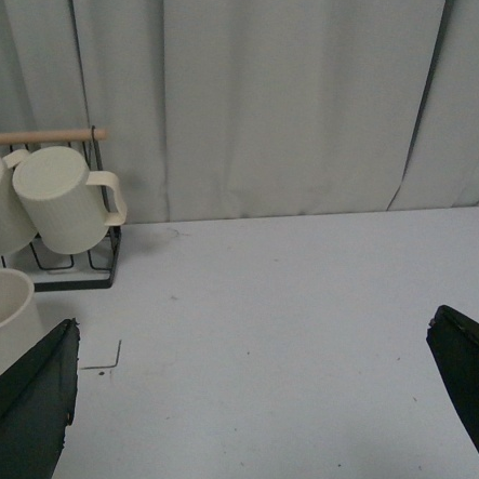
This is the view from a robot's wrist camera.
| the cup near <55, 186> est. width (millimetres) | 96 |
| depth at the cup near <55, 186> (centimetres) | 42 |
